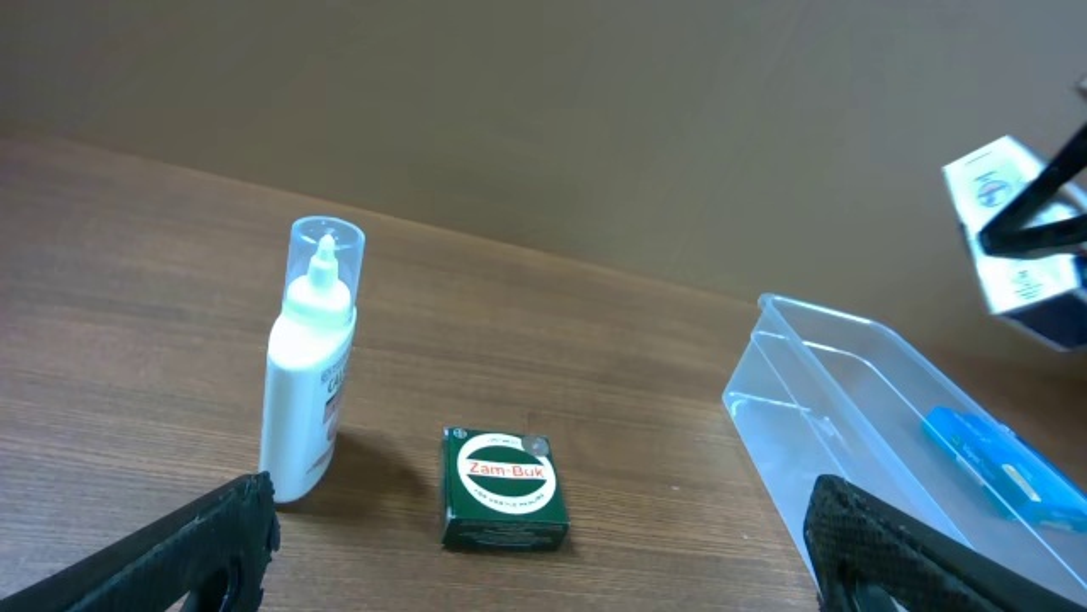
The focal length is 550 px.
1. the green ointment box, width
I'd estimate 62 mm.
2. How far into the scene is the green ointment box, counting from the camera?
Roughly 294 mm from the viewpoint.
